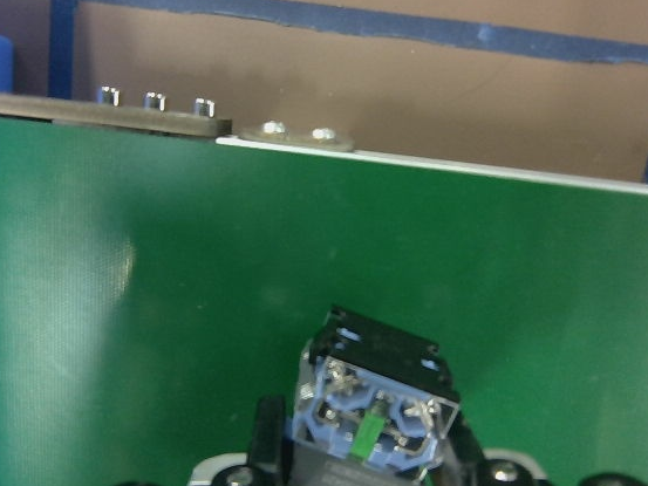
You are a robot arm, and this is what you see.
is the point at [383, 465] behind the point at [217, 76] depth-wise
(yes/no)

no

camera to the point at [589, 443] distance pls

18.4 cm

please estimate depth for the point at [598, 166]

22.7 cm

